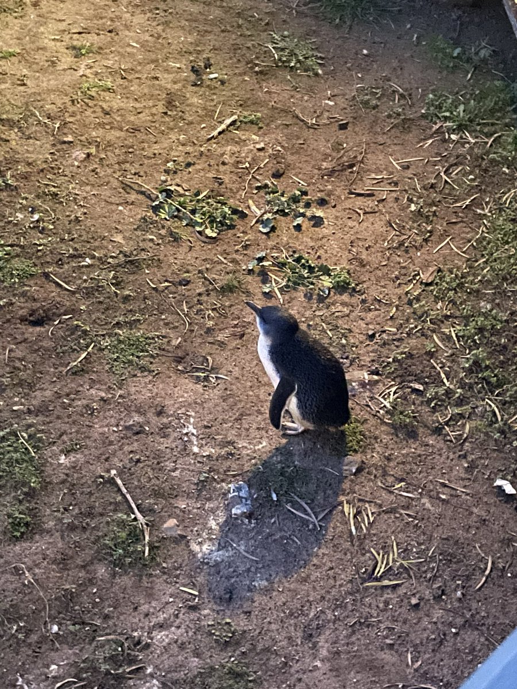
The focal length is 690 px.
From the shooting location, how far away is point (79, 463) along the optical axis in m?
3.59

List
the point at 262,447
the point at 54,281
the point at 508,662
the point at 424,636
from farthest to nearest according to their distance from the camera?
the point at 54,281, the point at 262,447, the point at 424,636, the point at 508,662

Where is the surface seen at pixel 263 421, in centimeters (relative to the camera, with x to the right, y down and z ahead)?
(3, 43, 379)

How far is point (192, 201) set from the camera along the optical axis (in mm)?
4797

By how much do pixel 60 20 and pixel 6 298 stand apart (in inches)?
120

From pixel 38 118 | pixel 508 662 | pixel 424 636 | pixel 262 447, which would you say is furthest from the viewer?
pixel 38 118

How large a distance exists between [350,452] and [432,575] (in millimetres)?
737

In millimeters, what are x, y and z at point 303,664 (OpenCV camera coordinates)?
(195, 1397, 3002)

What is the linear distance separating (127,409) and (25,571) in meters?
0.99

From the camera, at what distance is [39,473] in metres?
3.54

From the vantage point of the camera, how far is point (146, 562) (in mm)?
3264

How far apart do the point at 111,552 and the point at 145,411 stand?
0.80 metres

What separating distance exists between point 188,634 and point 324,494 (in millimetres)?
942

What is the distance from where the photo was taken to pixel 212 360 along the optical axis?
4023mm

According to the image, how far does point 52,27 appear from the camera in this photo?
19.3 ft

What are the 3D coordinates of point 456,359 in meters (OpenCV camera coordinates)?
(1.17, 0.09, 4.05)

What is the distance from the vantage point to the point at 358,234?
466cm

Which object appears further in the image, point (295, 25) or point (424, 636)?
point (295, 25)

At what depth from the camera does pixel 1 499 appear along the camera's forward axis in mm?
3439

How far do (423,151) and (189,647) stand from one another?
151 inches

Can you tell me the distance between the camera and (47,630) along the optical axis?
10.0 feet

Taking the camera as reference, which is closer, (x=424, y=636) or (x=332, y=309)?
(x=424, y=636)

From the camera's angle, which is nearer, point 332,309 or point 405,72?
point 332,309
